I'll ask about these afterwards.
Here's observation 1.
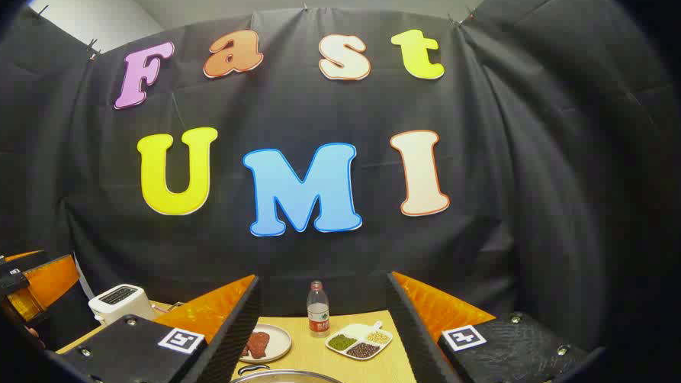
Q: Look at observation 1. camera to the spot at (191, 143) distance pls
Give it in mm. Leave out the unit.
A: 666
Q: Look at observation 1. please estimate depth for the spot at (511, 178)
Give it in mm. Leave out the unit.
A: 689
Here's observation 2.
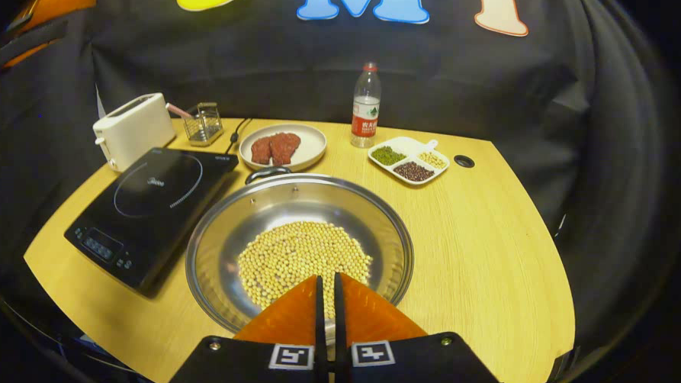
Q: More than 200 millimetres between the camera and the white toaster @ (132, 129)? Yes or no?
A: Yes
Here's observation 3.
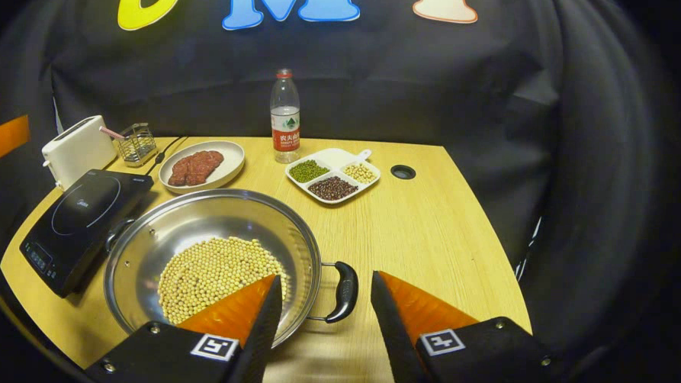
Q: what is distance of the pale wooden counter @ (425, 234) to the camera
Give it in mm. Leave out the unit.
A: 365
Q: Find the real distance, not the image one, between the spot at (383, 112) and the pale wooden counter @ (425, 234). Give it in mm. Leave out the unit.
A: 370
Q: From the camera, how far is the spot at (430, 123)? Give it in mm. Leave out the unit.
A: 582
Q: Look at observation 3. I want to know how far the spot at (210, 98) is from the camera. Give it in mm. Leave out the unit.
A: 559
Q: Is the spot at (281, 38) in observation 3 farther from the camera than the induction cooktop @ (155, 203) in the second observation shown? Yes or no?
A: Yes
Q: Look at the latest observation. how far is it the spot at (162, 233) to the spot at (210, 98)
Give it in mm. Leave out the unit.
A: 473
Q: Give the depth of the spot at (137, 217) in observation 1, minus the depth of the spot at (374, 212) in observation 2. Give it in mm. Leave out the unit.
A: 282
